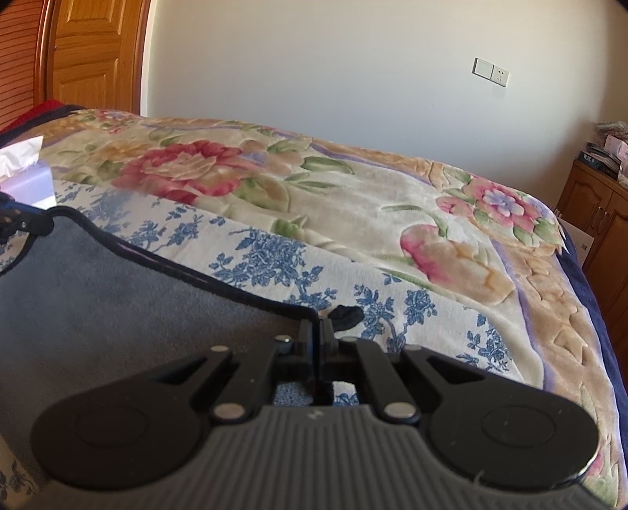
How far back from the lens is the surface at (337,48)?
About 1.043 m
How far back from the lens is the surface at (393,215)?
About 0.390 m
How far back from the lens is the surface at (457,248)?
About 0.341 m
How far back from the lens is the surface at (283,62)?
About 1.138 m
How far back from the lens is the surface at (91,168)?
About 0.397 m
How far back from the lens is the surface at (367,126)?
About 1.213 m
